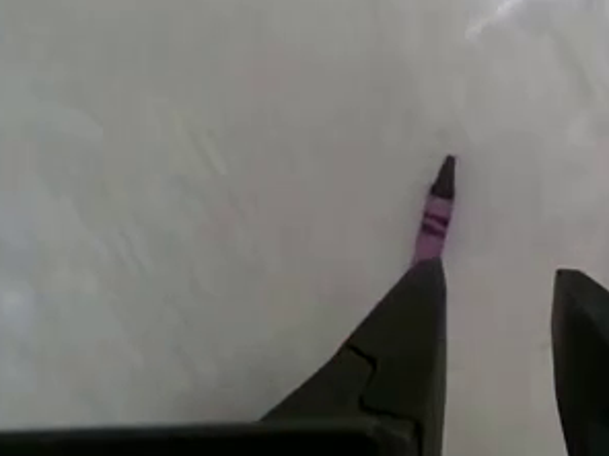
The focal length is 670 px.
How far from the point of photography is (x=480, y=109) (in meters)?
0.200

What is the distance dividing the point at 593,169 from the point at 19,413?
200mm

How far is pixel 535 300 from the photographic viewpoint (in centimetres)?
21.0

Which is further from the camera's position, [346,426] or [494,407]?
[494,407]

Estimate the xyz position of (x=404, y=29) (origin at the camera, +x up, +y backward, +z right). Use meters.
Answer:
(0.061, -0.198, 0.030)

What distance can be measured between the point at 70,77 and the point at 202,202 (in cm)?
5.3

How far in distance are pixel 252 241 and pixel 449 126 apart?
0.072 metres

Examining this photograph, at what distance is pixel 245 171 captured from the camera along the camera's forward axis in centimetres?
21.1

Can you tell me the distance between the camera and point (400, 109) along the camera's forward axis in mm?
202

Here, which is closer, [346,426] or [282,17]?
[346,426]

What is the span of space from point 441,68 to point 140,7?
0.091 m

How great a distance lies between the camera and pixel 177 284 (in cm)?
22.1

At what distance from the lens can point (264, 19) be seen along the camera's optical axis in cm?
20.2

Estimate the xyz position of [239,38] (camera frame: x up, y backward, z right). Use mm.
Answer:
(57, -204, -19)

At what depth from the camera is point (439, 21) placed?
19.6 cm

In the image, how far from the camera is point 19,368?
232 mm

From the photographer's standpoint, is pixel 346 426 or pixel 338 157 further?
pixel 338 157

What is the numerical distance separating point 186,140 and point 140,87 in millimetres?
20

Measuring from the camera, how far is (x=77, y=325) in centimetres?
22.7

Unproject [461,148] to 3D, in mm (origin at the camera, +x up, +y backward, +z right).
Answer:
(25, -203, 49)
